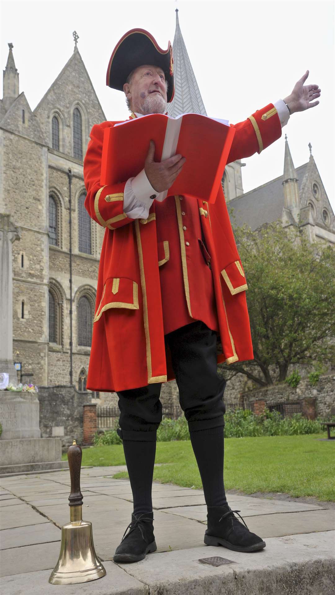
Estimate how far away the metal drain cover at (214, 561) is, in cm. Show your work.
Edge pixels: (198, 561), (233, 561)
Real span ≈ 12.4 cm
Apparent span = 233 − 198 = 35 px
Focal length ≈ 500 px
Distance = focal length × real span ÷ apparent span = 500 × 12.4 ÷ 35 = 177.1 cm
